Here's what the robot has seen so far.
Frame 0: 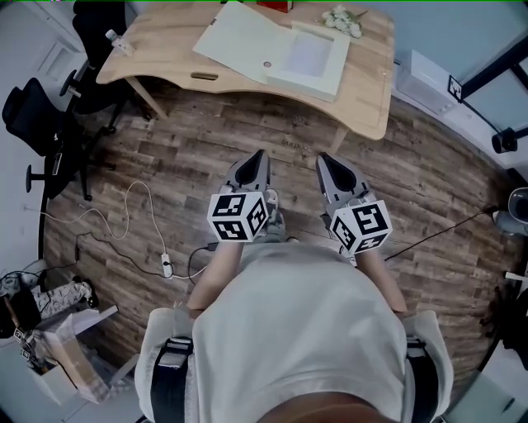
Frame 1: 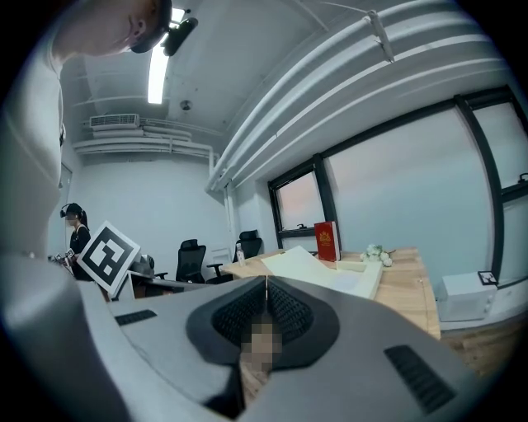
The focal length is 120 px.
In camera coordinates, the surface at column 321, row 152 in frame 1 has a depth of 1.32 metres.
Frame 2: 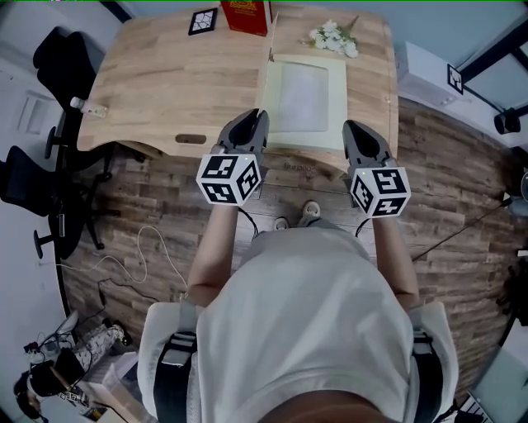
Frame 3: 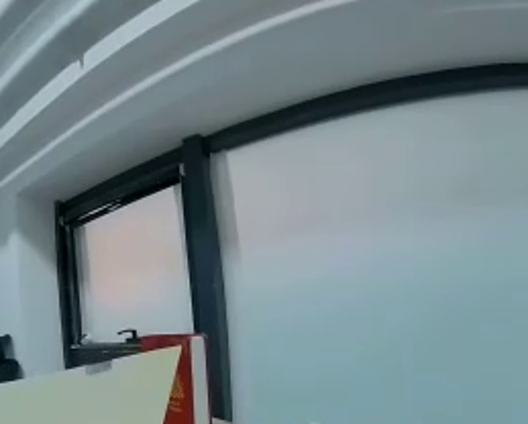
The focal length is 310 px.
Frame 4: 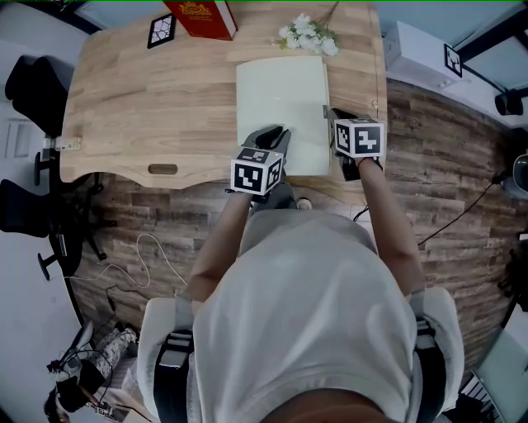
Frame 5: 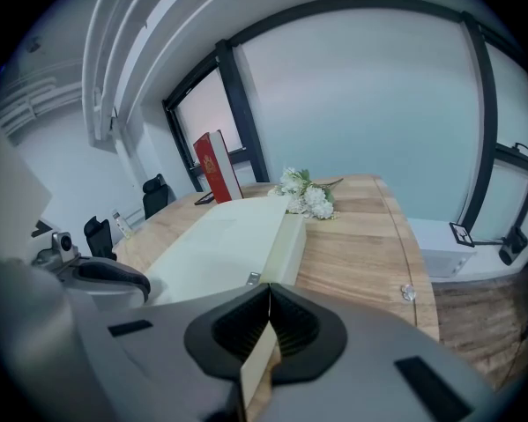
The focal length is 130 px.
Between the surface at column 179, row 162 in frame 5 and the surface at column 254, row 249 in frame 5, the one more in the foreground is the surface at column 254, row 249 in frame 5.
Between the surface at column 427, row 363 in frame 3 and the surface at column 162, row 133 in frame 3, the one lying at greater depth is the surface at column 162, row 133 in frame 3.
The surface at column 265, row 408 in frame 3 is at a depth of 1.05 metres.
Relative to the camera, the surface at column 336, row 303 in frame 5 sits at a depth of 0.06 metres.
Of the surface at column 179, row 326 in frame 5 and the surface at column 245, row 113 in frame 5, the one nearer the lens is the surface at column 179, row 326 in frame 5.
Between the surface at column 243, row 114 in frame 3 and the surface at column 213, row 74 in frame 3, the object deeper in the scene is the surface at column 243, row 114 in frame 3.
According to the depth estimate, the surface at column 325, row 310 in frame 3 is 1.09 metres from the camera.
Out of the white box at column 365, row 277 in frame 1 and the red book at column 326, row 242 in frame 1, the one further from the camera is the red book.
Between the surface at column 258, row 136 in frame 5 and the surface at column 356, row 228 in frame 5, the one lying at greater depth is the surface at column 258, row 136 in frame 5.
